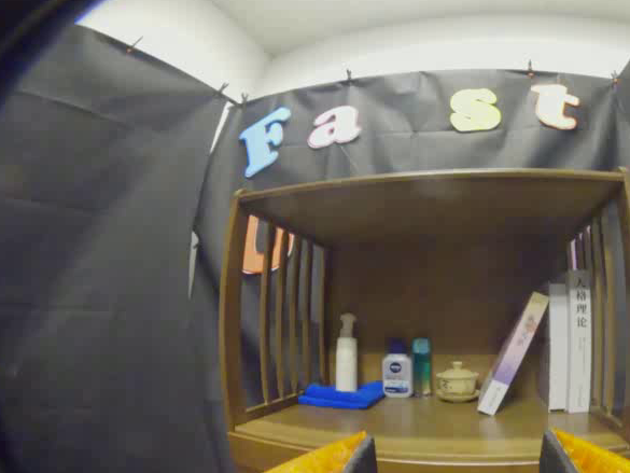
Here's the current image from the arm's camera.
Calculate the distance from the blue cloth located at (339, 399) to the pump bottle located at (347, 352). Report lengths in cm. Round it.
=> 13 centimetres or so.
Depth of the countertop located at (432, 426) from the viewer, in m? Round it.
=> It's roughly 0.42 metres from the lens.
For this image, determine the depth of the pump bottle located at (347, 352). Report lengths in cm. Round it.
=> Approximately 68 centimetres.
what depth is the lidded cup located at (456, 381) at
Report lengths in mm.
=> It's 536 millimetres away.
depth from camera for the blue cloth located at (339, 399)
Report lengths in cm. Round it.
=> The depth is 57 centimetres.
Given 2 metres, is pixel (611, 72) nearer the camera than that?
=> yep
